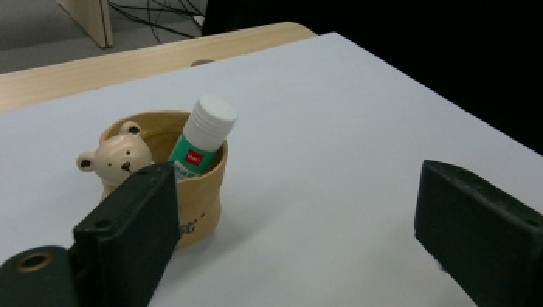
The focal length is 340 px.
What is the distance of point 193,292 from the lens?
22.1 centimetres

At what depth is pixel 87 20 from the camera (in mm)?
1584

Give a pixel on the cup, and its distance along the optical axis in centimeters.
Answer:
(202, 193), 20.3 centimeters

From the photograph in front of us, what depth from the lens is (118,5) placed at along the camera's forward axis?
6.126ft

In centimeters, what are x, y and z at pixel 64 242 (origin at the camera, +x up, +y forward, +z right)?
(-6.1, 22.8, -14.2)

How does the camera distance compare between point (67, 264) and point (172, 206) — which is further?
point (172, 206)

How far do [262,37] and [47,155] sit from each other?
0.387 metres

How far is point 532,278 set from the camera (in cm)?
6.6

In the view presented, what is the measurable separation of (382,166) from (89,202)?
0.896ft

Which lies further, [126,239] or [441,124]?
[441,124]

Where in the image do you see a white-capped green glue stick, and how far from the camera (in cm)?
(202,134), 19.6 cm

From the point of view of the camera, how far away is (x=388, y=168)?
0.351 m

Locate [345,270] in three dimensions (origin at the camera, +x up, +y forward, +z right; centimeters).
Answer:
(-8.9, 25.5, 5.6)

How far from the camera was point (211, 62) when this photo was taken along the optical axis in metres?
0.438

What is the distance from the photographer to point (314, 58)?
501 millimetres

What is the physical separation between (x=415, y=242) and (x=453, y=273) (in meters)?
0.219

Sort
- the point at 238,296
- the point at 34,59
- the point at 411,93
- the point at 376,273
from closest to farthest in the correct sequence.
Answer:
the point at 238,296 < the point at 376,273 < the point at 411,93 < the point at 34,59

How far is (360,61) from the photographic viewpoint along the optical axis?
525mm

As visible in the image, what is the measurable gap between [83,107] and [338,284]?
0.942 feet
